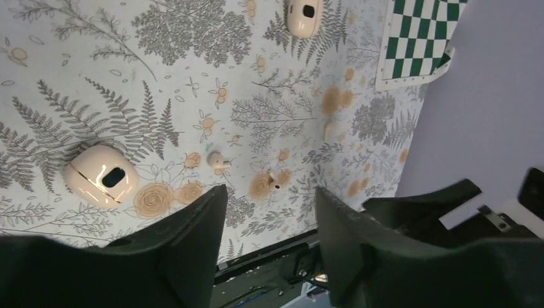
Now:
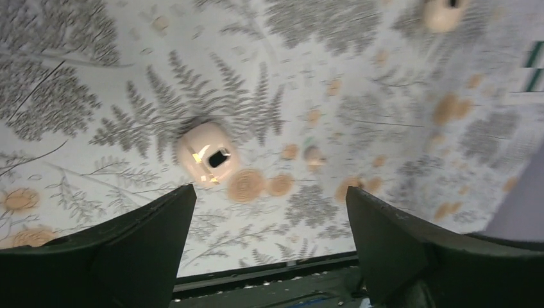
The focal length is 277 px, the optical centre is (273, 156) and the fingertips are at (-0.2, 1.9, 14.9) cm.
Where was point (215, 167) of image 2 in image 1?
[112, 187]
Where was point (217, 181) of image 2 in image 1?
[118, 200]
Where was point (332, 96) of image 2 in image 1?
[222, 103]
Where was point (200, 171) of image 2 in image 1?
[99, 193]
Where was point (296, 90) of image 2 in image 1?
[185, 102]
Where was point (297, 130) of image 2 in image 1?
[195, 139]
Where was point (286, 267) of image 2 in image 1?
[220, 271]
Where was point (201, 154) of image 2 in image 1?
[97, 177]
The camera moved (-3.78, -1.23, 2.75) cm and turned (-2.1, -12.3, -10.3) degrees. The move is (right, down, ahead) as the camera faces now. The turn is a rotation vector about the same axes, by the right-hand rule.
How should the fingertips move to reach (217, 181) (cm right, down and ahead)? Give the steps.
Same point in image 1: (118, 200)
Lens distortion: small, but the shift is too small to rely on once the turn is undone
Estimated depth ≈ 24.2 cm
Right of the camera = (x - centre x) · depth / focal length = (217 - 273) · 24.2 / 277 = -4.9 cm
Down from the camera = (y - centre y) · depth / focal length = (181 - 156) · 24.2 / 277 = 2.2 cm
Offset = (right, down, depth) - fingertips = (-4.9, 2.2, 24.2) - (-0.2, 1.9, 14.9) = (-4.7, 0.3, 9.3) cm
Between the fingers? no
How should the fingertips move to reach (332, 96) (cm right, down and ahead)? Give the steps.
Same point in image 1: (222, 103)
Lens distortion: small
Corrected for the turn = (222, 103) rotated by (2.1, 12.3, 10.3) degrees = (293, 90)
Disparity in x = 293 - 332 = -39 px
Pixels from centre = 293 - 273 = 20 px
Depth = (focal length · move right - pixels from centre · move ahead) / disparity = (277 · (-3.78) - 20 · 2.75) / (-39) = (-1047.06 - 55) / (-39) = -1102.06 / (-39) = 28.3 cm
Right of the camera = (x - centre x) · depth / focal length = (332 - 273) · 28.3 / 277 = 6.0 cm
Down from the camera = (y - centre y) · depth / focal length = (96 - 156) · 28.3 / 277 = -6.1 cm
Offset = (right, down, depth) - fingertips = (6.0, -6.1, 28.3) - (-0.2, 1.9, 14.9) = (6.2, -8.0, 13.4) cm
Between the fingers? no
